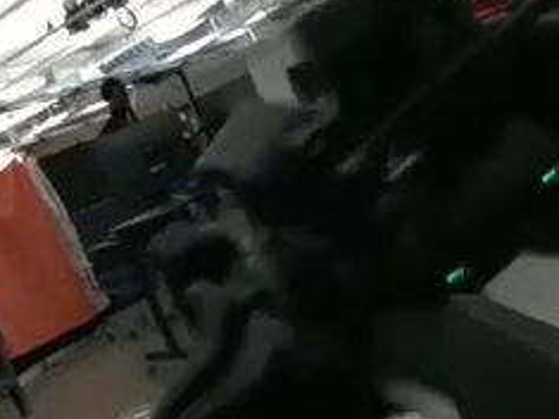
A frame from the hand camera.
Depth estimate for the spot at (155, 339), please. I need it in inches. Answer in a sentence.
The range from the camera to the spot at (155, 339) is 198.2 in.
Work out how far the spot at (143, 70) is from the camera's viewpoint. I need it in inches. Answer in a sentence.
The spot at (143, 70) appears at a camera distance of 197.1 in.
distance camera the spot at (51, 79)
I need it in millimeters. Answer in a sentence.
The camera is separated from the spot at (51, 79) by 4908 mm.
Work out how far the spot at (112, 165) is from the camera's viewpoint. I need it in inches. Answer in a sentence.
The distance between the lens and the spot at (112, 165) is 169.2 in.
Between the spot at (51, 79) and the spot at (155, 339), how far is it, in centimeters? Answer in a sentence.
distance from the spot at (155, 339) to the spot at (51, 79) is roughly 184.8 cm
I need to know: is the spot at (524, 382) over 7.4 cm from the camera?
yes
